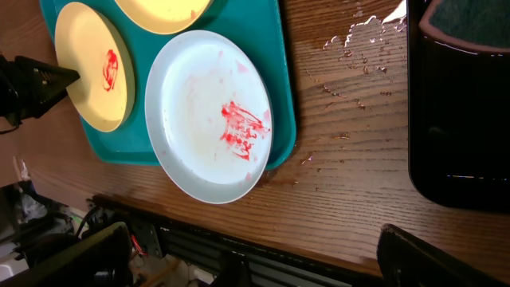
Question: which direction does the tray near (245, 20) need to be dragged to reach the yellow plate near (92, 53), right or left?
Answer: left

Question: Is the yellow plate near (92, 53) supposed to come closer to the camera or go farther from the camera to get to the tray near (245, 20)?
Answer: closer

